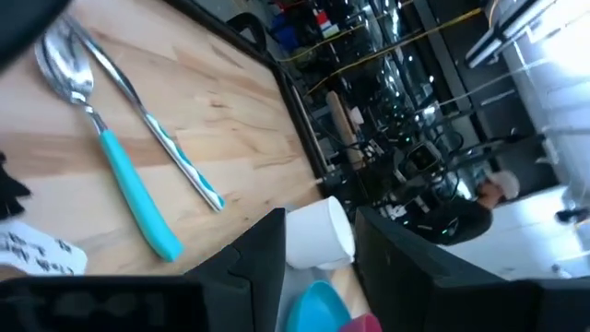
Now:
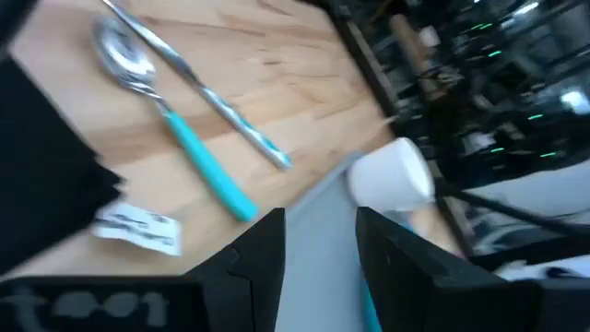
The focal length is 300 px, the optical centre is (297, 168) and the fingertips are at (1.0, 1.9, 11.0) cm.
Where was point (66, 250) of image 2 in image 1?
out of view
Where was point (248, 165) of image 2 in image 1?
[179, 201]
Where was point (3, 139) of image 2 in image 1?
out of view
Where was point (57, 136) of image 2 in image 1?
out of view
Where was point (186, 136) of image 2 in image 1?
[117, 157]
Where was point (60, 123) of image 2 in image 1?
out of view
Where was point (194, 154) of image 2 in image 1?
[123, 178]
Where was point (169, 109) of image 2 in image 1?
[102, 126]
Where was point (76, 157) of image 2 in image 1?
out of view
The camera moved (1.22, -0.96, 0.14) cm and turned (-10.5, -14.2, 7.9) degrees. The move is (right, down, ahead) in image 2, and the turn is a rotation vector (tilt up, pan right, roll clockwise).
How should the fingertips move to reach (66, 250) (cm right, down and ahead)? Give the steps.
Same point in image 1: out of view, so can't triangulate
Depth by eye ~ 16.5 cm
Right of the camera ~ -12.9 cm
Down from the camera ~ 4.6 cm
Offset = (right, down, depth) - fingertips = (-12.9, 4.6, 16.5) - (1.0, 1.9, 11.0) = (-13.9, 2.7, 5.5) cm
Is that point where the fingertips would close? no
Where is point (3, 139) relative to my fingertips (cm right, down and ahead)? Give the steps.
Same point in image 1: out of view, so can't triangulate
Depth by eye ~ 15.9 cm
Right of the camera ~ -15.8 cm
Down from the camera ~ -1.6 cm
Offset = (right, down, depth) - fingertips = (-15.8, -1.6, 15.9) - (1.0, 1.9, 11.0) = (-16.8, -3.5, 4.9) cm
Is that point where the fingertips would close? no
